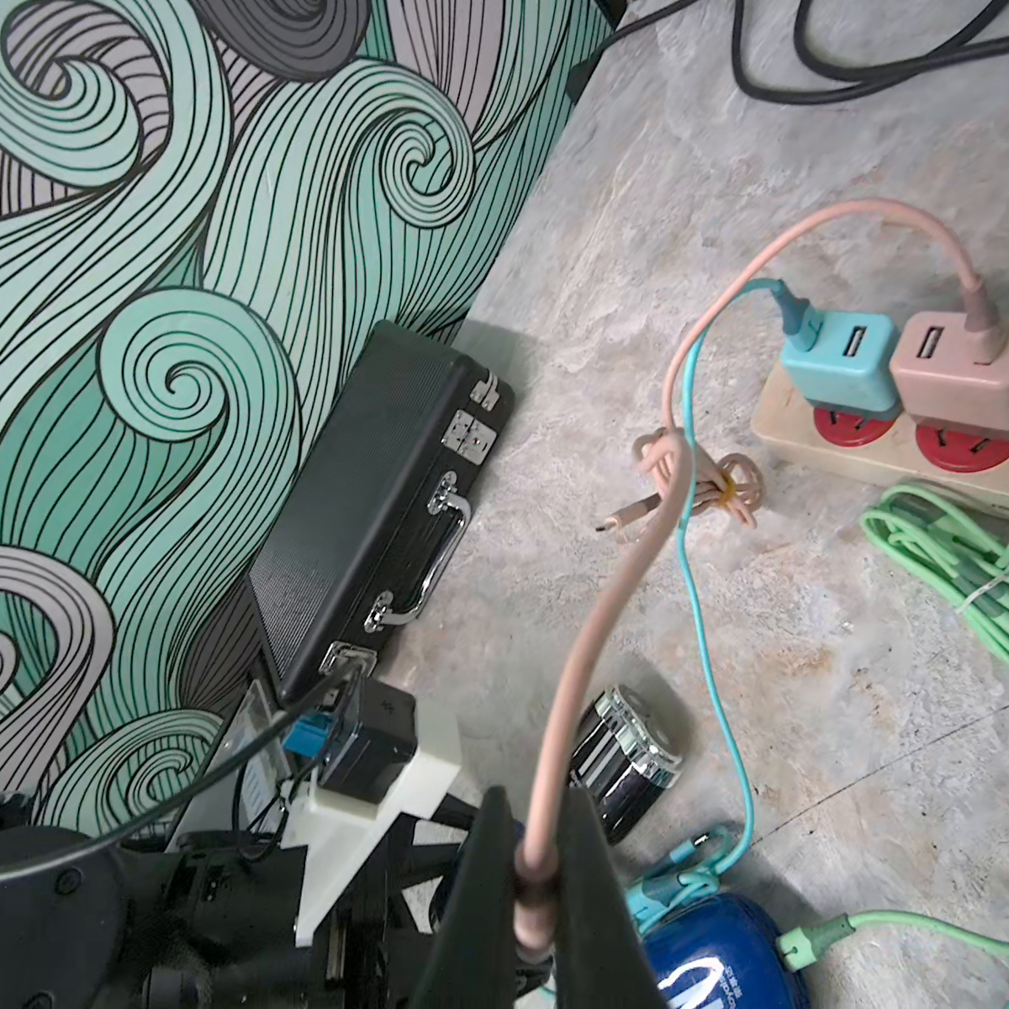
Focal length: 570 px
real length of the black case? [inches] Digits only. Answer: 11.3
